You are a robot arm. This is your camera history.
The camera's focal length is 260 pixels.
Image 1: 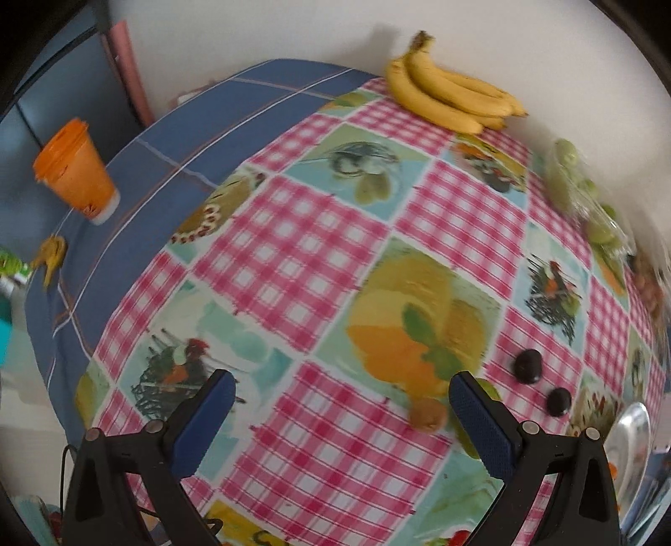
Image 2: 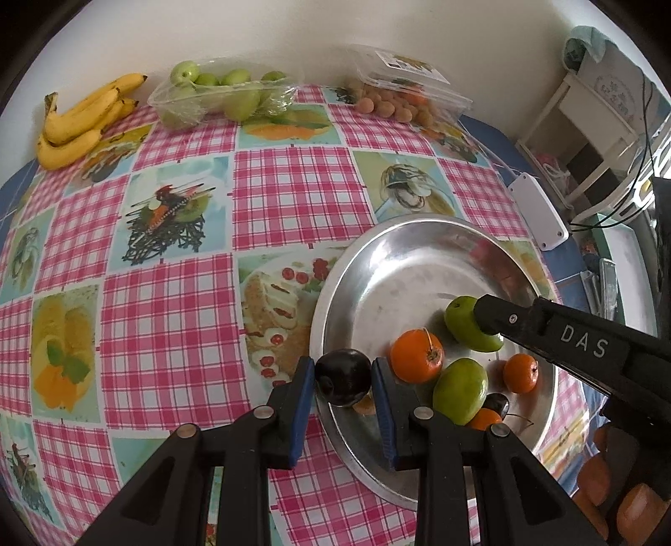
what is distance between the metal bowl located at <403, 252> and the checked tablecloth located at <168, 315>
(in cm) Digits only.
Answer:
18.6
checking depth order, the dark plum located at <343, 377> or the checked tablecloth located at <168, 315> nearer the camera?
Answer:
dark plum
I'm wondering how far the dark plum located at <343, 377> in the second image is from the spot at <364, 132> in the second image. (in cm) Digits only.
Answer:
28.4
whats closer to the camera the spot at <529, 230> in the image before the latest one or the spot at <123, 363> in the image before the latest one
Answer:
spot at <123, 363> in the image before the latest one
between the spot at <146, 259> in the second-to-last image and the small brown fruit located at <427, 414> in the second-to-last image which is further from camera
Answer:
spot at <146, 259> in the second-to-last image
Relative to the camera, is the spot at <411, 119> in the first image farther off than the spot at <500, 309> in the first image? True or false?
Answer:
True.
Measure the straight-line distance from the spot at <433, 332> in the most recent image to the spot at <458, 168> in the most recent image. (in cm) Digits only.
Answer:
23.7
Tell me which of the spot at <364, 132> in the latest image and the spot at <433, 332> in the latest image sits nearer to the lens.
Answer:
spot at <433, 332> in the latest image
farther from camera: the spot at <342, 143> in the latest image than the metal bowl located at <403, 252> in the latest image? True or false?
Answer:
True.
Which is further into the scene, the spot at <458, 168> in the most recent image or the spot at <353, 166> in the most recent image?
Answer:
spot at <458, 168> in the most recent image
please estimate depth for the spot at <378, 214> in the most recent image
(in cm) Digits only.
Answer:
22.6
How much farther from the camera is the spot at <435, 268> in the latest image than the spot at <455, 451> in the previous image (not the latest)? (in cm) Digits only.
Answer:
6.7
